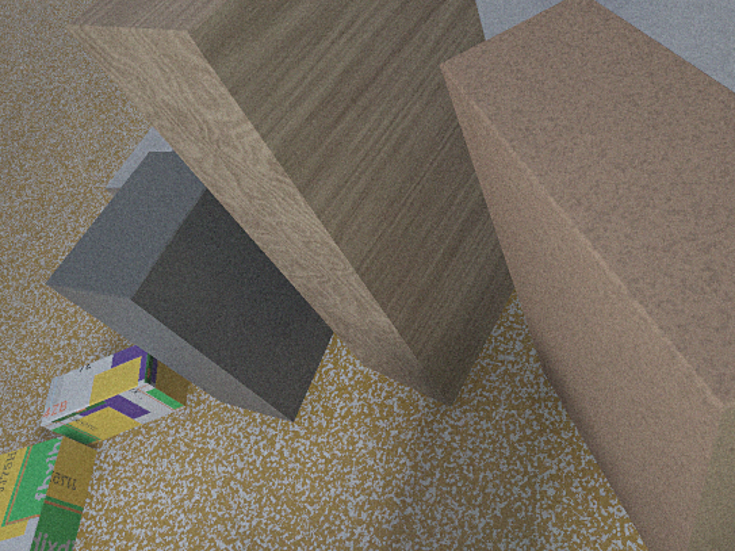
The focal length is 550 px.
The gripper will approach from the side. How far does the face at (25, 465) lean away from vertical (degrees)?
90
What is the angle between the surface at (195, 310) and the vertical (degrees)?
0
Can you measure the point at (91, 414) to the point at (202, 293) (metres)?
0.168
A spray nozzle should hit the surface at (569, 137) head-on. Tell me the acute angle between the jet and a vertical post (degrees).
0
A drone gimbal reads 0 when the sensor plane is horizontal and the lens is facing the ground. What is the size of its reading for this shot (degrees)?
42
